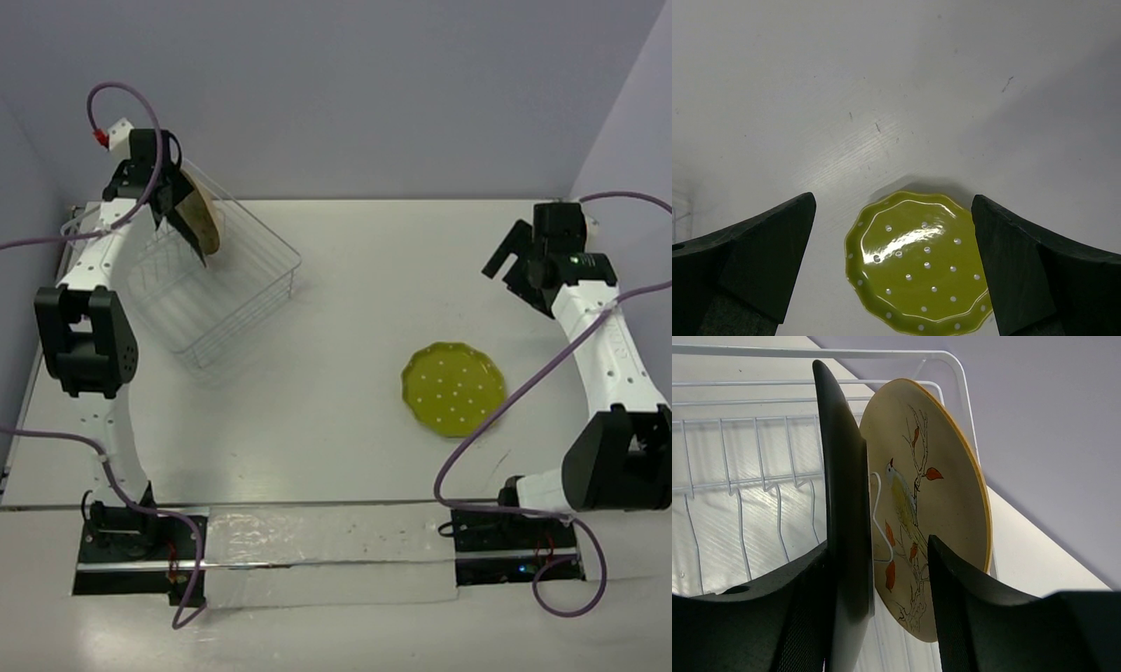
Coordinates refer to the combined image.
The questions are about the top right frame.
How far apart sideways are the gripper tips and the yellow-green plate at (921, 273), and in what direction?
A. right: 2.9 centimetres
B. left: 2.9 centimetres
A. right: 2.9 centimetres

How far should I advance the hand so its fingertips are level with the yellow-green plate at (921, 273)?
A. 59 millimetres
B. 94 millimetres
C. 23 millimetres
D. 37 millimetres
D. 37 millimetres

